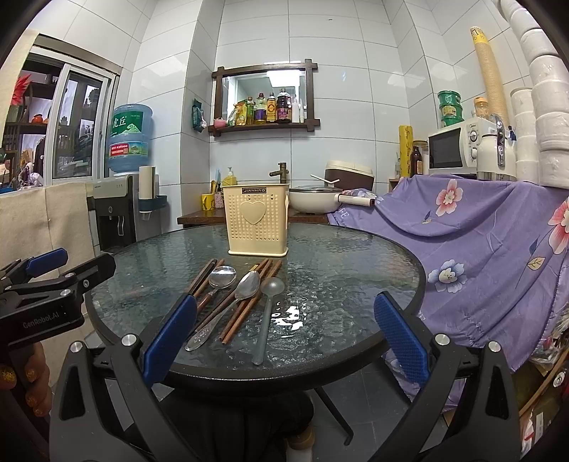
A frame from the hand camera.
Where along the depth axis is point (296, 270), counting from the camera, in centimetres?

Around 40.6 centimetres

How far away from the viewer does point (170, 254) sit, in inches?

Around 19.1 inches

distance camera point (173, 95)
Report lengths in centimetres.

Around 101.6 centimetres

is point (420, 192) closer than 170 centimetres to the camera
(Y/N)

Y

